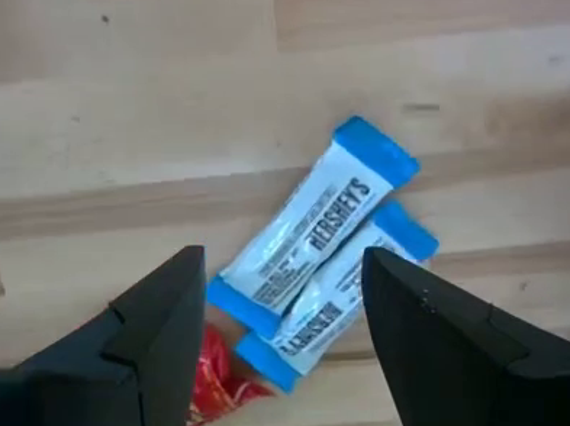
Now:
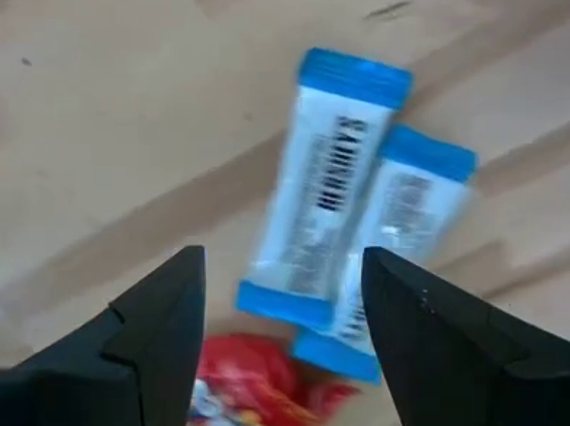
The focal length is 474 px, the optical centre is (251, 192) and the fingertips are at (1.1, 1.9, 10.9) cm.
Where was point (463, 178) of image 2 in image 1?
[421, 259]
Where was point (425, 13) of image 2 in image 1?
[447, 121]
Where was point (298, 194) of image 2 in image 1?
[293, 225]
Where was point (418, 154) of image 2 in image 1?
[397, 228]
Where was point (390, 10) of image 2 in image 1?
[423, 108]
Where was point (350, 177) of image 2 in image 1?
[339, 226]
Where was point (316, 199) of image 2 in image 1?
[306, 233]
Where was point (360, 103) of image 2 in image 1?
[372, 172]
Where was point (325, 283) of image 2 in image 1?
[285, 301]
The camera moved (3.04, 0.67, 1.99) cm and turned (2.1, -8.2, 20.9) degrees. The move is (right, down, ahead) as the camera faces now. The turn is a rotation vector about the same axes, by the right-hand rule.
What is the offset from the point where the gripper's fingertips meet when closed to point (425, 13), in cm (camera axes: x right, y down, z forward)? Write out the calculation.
In image 1: (447, 121)
Lens distortion: small
Corrected for the turn = (447, 121) rotated by (-2.1, 8.2, -20.9) degrees = (490, 52)
Shift in x = 490 - 425 = 65 px
Pixels from centre = 490 - 251 = 239 px
Depth = (focal length · move right - pixels from centre · move ahead) / shift = (474 · 3.04 - 239 · 1.99) / 65 = (1440.96 - 475.61) / 65 = 965.35 / 65 = 14.9 cm
Right of the camera = (x - centre x) · depth / focal length = (425 - 251) · 14.9 / 474 = 5.5 cm
Down from the camera = (y - centre y) · depth / focal length = (13 - 192) · 14.9 / 474 = -5.6 cm
Offset = (right, down, depth) - fingertips = (5.5, -5.6, 14.9) - (1.1, 1.9, 10.9) = (4.4, -7.5, 4.0) cm
If I closed now, would that point be between the fingertips? no
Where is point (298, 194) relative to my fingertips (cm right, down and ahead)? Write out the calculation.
In image 1: (293, 225)
Lens distortion: small
Corrected for the turn = (293, 225) rotated by (-2.1, 8.2, -20.9) degrees = (374, 213)
Shift in x = 374 - 298 = 76 px
Pixels from centre = 374 - 251 = 123 px
Depth = (focal length · move right - pixels from centre · move ahead) / shift = (474 · 3.04 - 123 · 1.99) / 76 = (1440.96 - 244.77) / 76 = 1196.19 / 76 = 15.7 cm
Right of the camera = (x - centre x) · depth / focal length = (298 - 251) · 15.7 / 474 = 1.6 cm
Down from the camera = (y - centre y) · depth / focal length = (194 - 192) · 15.7 / 474 = 0.1 cm
Offset = (right, down, depth) - fingertips = (1.6, 0.1, 15.7) - (1.1, 1.9, 10.9) = (0.5, -1.8, 4.8) cm
If I closed now, would that point be between the fingertips? no
